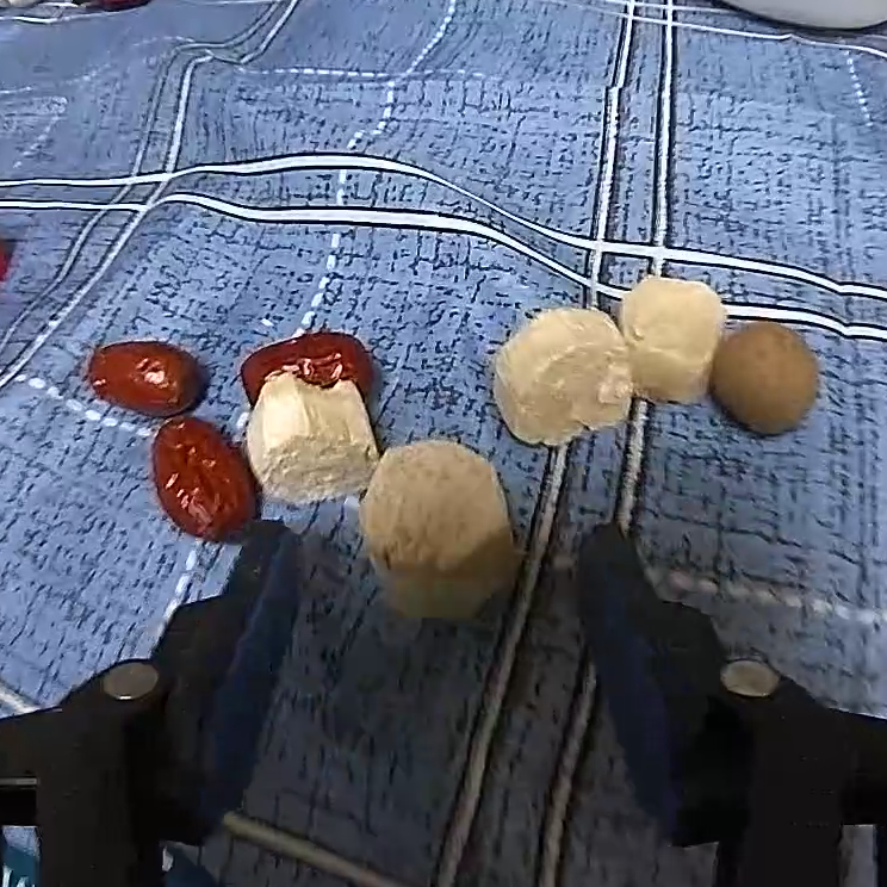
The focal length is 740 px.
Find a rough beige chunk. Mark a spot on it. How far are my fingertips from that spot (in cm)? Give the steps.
Where the fingertips would meet: pixel (441, 553), depth ≈ 12.9 cm
Rough beige chunk: pixel (436, 527), depth ≈ 12.1 cm
Ahead = object depth − fingertip depth = 12.1 − 12.9 = -0.8 cm
Right of the fingertips ≈ -0.1 cm
Down from the fingertips ≈ -0.7 cm
Total distance = √(ahead² + right² + down²) = √((-0.8)² + (-0.1)² + (-0.7)²) = 1.1 cm
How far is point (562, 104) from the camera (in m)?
0.21
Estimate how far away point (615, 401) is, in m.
0.14
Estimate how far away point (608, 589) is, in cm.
9.6
